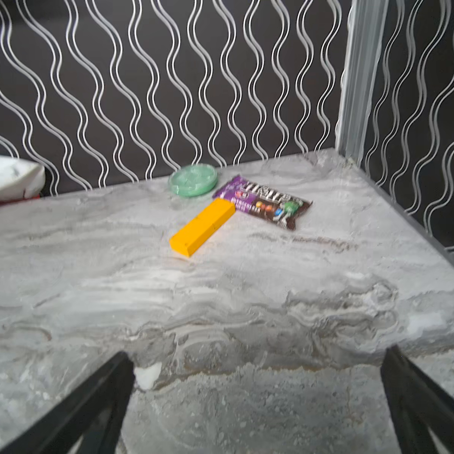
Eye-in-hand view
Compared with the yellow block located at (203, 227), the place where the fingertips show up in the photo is lower.
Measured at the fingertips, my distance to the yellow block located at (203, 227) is 22 centimeters.
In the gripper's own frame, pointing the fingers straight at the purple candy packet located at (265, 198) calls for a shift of 1 centimeter to the right and 4 centimeters down.
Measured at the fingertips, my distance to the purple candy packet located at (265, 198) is 25 centimeters.
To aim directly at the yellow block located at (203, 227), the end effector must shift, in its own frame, down.
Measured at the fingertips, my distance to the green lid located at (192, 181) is 32 centimeters.
